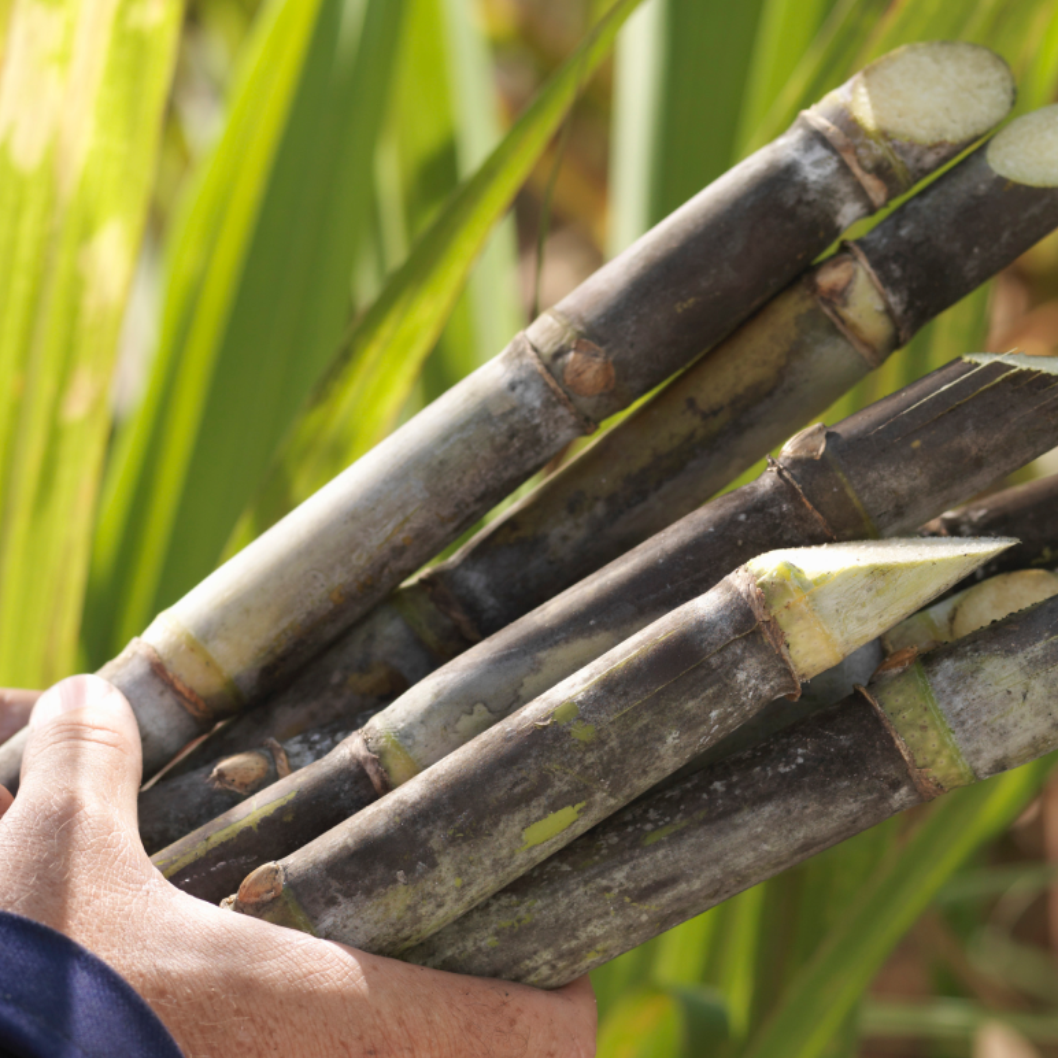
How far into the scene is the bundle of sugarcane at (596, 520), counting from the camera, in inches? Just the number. 18.3
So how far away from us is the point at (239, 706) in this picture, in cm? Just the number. 47.8
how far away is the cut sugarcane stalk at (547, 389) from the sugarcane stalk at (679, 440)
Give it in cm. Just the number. 3.5
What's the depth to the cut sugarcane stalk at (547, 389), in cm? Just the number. 44.5
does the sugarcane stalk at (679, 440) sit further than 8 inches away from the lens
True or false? True
